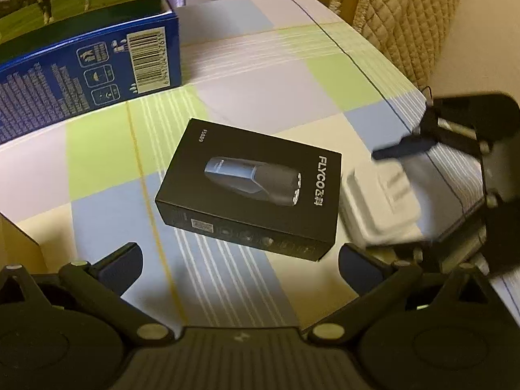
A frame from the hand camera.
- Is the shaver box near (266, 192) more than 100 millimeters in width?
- no
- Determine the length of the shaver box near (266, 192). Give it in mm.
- My estimate is 125 millimeters.
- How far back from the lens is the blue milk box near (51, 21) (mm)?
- It's about 191 millimeters away.
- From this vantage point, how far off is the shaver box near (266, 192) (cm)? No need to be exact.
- 21 centimeters, roughly.
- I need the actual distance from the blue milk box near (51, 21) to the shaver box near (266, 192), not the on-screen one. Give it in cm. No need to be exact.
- Straight line: 23 centimeters.
